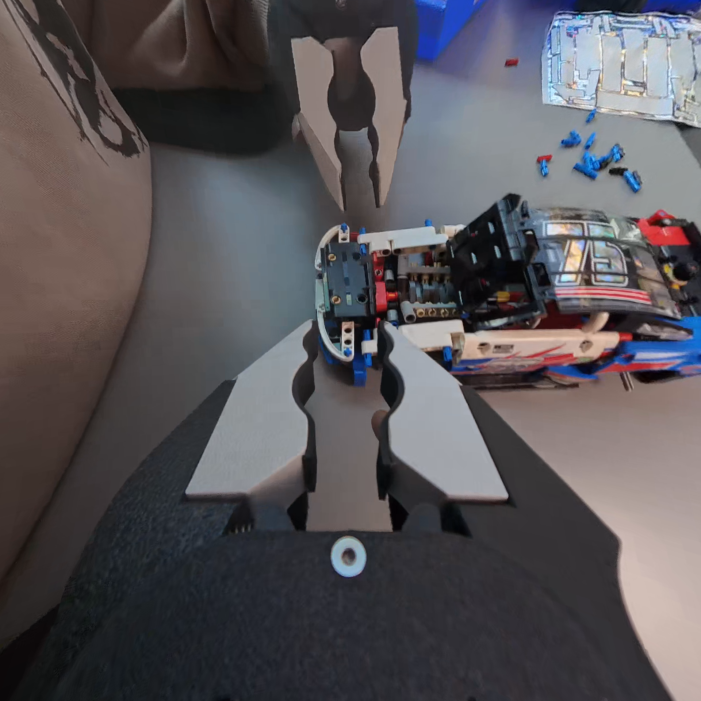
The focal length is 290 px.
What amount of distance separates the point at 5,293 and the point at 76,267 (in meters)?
0.042

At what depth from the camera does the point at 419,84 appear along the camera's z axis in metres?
0.336

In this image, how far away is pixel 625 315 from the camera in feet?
0.545

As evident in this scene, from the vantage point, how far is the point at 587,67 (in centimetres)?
34.4

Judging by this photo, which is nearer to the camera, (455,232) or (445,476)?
(445,476)

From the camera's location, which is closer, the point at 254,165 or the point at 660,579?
the point at 660,579

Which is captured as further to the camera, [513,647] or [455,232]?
[455,232]

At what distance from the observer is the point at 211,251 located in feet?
0.799

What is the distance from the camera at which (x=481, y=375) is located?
206 millimetres

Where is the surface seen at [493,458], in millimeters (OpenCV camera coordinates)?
(34, 26, 70)

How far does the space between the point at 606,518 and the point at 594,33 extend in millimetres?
537

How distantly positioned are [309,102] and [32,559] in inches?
12.43

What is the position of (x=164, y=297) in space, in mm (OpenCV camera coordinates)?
(-143, -41, 227)

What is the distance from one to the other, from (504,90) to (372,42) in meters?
0.249

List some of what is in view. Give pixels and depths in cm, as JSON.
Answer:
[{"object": "sticker sheet", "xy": [622, 64], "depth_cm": 34.3}, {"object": "toy race car", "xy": [493, 303], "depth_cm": 17.2}, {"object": "grey table", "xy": [584, 445], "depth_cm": 20.1}]

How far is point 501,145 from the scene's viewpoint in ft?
1.004

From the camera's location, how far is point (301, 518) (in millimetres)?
176

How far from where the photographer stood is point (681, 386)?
0.219 metres
